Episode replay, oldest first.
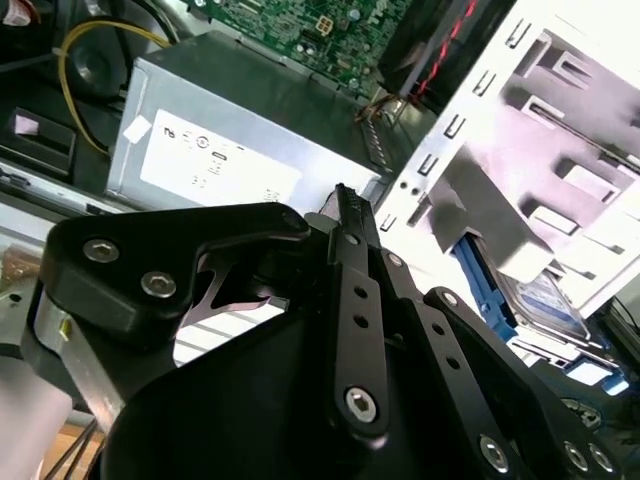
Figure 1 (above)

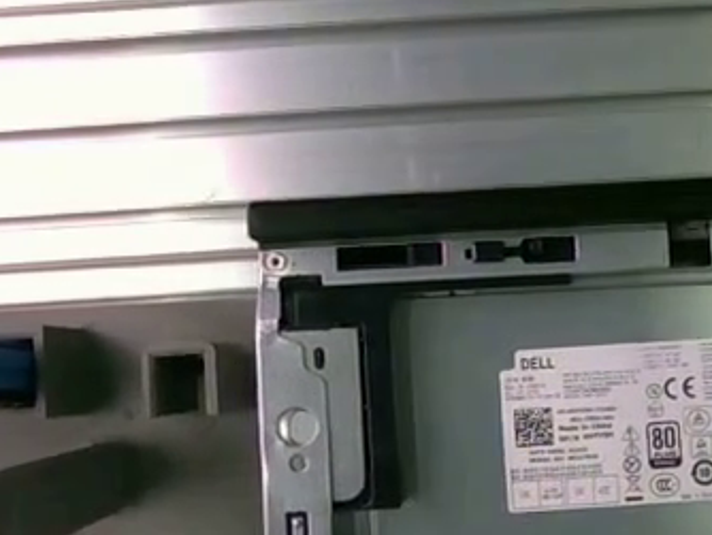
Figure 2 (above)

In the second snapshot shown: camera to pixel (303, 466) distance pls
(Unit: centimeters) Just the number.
20.7
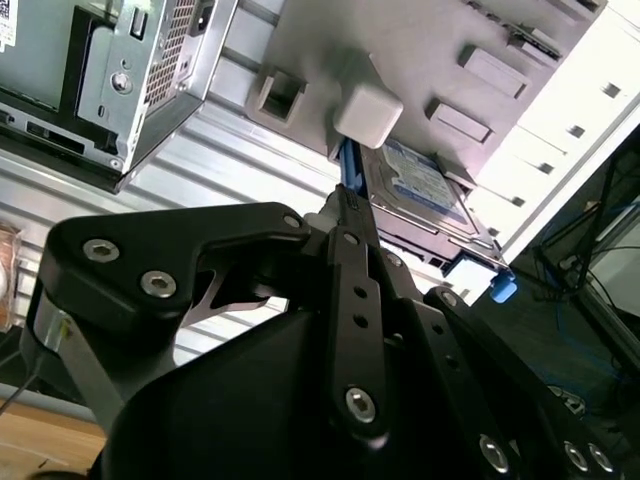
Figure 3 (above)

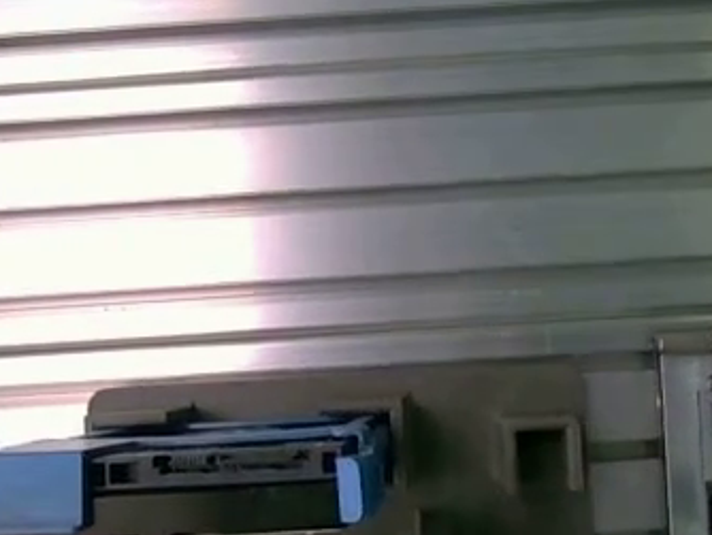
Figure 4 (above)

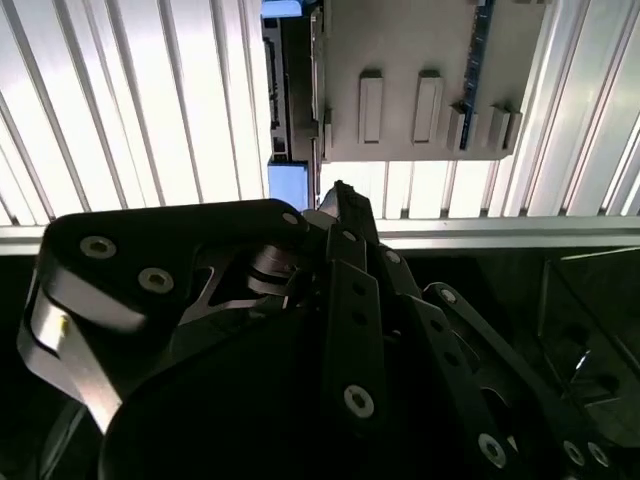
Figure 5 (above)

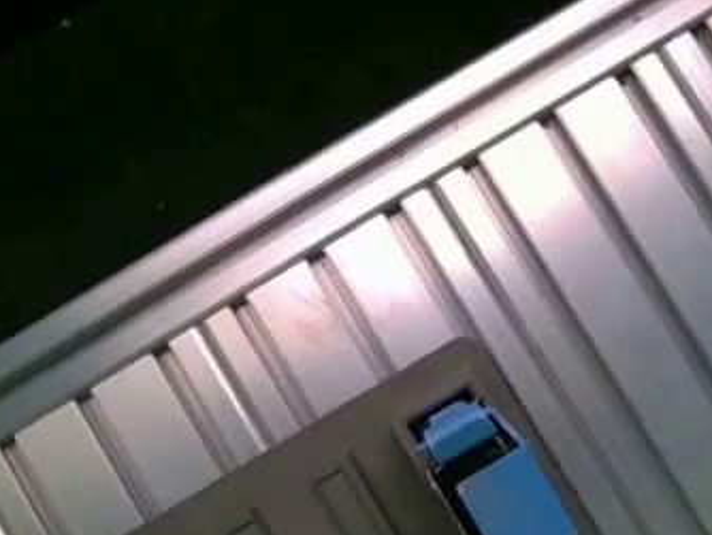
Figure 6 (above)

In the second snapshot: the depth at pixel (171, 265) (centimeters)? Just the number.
39.1
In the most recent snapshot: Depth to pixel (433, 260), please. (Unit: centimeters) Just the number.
37.1
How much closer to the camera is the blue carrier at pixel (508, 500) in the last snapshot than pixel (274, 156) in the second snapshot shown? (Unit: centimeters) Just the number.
18.9
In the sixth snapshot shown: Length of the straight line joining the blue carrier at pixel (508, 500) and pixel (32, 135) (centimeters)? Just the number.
118.7
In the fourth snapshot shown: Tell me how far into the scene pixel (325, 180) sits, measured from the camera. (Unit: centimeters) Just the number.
38.4
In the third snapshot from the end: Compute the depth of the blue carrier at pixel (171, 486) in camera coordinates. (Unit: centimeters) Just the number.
22.2
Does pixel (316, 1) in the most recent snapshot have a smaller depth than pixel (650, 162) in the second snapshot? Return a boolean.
false
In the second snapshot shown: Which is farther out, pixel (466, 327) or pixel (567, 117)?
pixel (567, 117)
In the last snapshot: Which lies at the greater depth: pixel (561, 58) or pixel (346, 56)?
pixel (346, 56)
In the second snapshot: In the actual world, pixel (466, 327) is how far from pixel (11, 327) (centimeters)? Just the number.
24.7
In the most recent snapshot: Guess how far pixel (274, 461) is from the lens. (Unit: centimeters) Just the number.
35.7
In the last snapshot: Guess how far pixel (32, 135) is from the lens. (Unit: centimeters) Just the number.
125.4
